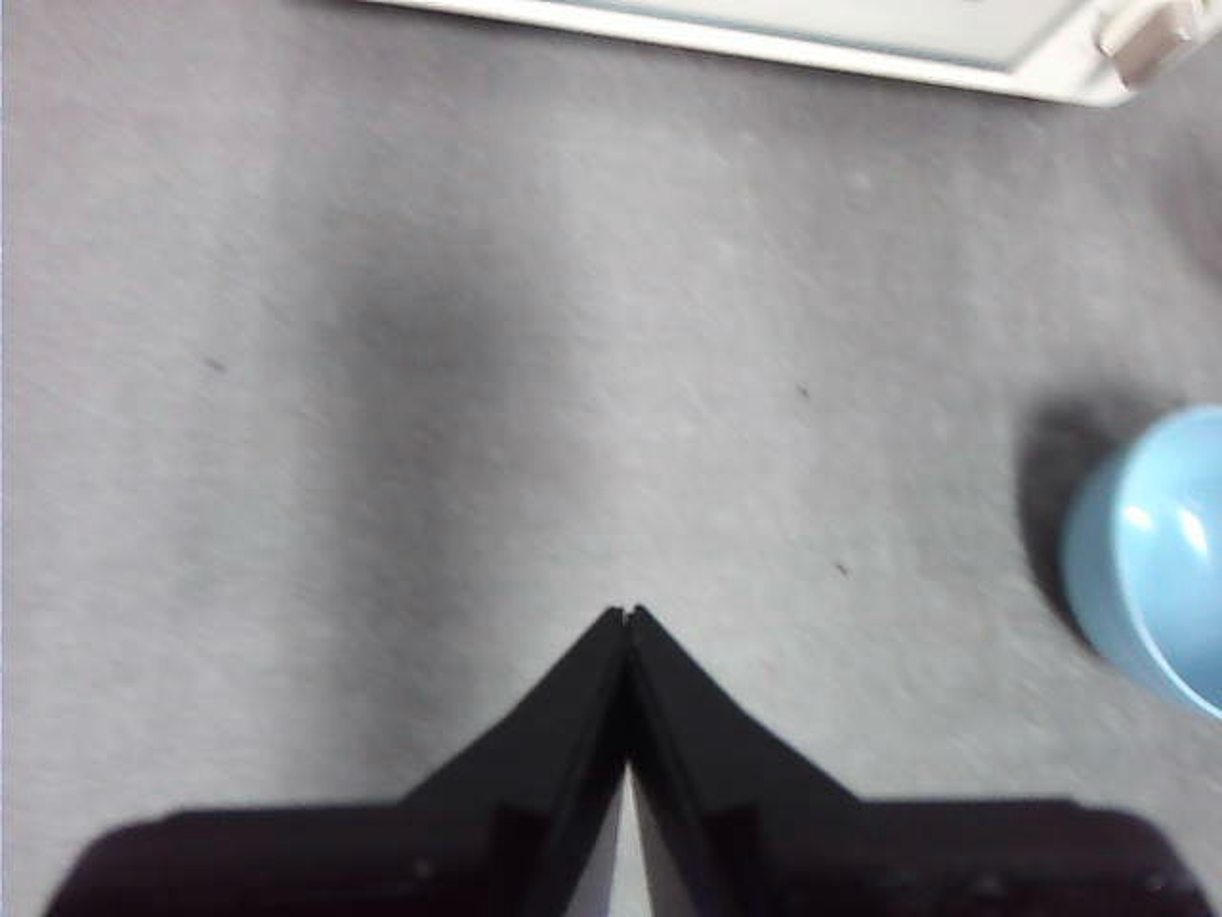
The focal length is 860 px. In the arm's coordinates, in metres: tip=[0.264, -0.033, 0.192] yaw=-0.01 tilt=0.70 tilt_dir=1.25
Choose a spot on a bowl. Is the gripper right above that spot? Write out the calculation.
Bowl: pixel (1156, 554)
Where the gripper would land: (495, 708)
Error right in the picture ≈ 0.279 m
Error up in the picture ≈ 0.063 m
Picture right, in the arm's axes = (cos(yaw), sin(yaw)) = (cos(-0.01), sin(-0.01)) = (1.000, -0.010)
Picture up, in the arm's axes = (-sin(yaw), cos(yaw)) = (0.010, 1.000)
Move = error right · picture right + error up · picture up = 0.279 · (1.000, -0.010) + 0.063 · (0.010, 1.000) = (0.280, 0.060) m
Target = tip + move = (0.264, -0.033) + (0.280, 0.060) = (0.544, 0.027) m
Length of the move = √(0.280² + 0.060²) = 0.286 m
Lined up (within 0.02 m)? 0.286 ≥ 0.02, so no
